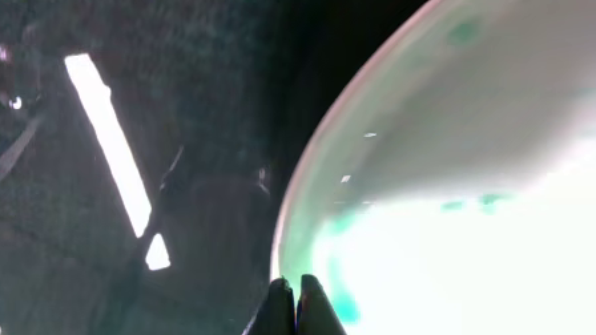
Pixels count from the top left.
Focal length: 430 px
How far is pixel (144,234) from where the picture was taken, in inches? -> Around 4.8 in
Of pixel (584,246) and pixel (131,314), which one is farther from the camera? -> Pixel (131,314)
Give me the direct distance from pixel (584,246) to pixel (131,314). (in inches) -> Around 5.0 in
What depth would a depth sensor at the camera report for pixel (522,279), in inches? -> Around 4.4 in
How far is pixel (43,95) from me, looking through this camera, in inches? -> Around 4.0 in
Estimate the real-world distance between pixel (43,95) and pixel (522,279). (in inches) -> Around 5.0 in
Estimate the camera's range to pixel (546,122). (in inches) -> Around 3.7 in
